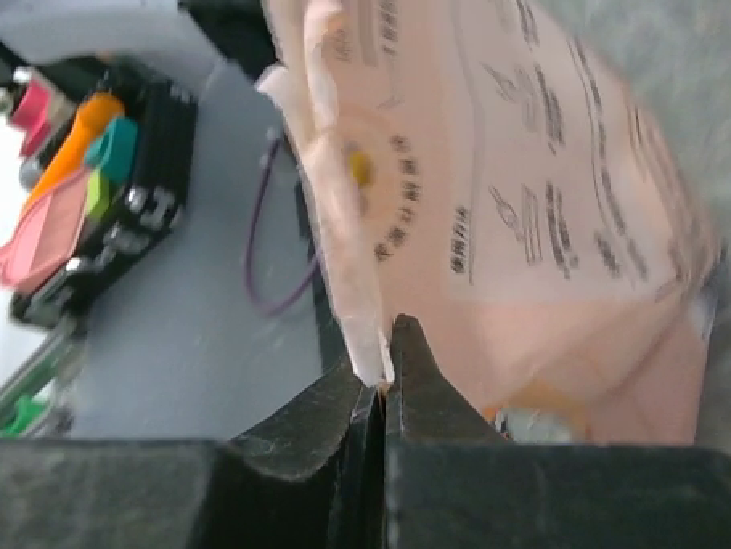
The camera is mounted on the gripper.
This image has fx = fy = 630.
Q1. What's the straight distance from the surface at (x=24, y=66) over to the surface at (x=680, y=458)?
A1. 62.9 centimetres

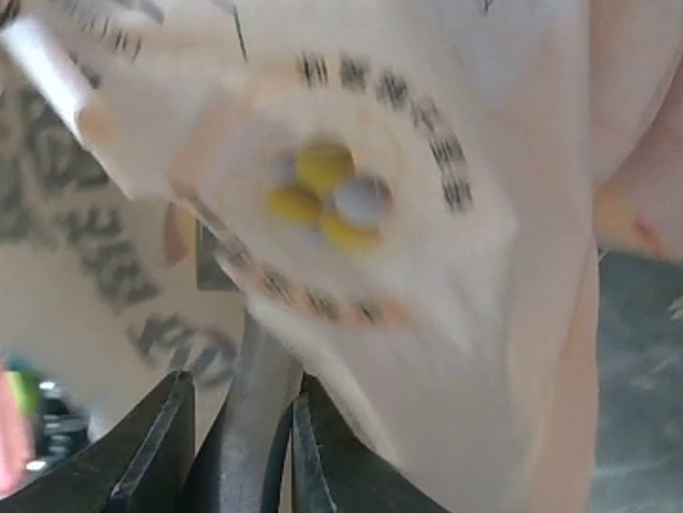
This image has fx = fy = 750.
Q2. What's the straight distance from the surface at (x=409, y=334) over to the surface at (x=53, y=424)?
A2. 65.5 centimetres

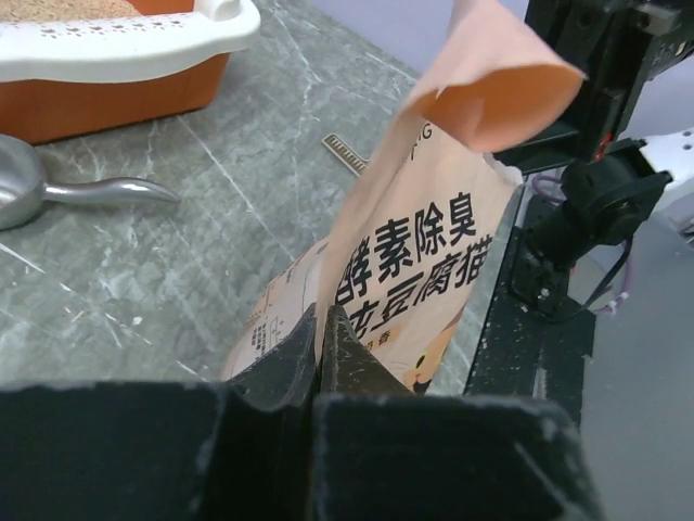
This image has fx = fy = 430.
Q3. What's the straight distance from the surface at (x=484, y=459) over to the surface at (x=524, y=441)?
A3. 0.4 centimetres

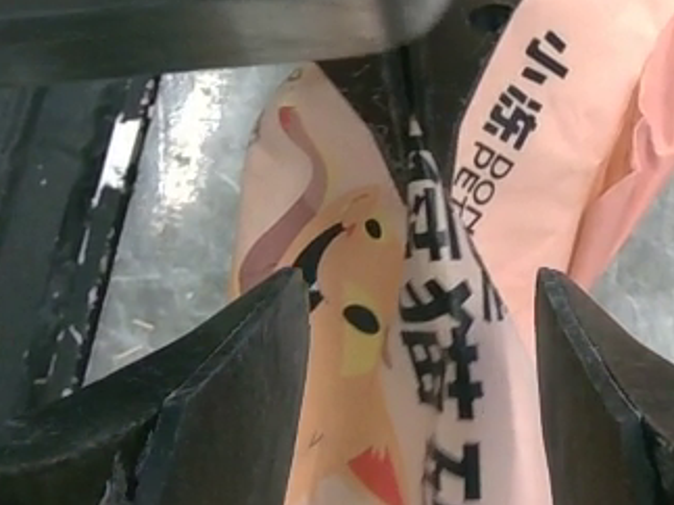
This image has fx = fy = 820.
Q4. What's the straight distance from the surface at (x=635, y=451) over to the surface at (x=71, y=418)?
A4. 5.5 centimetres

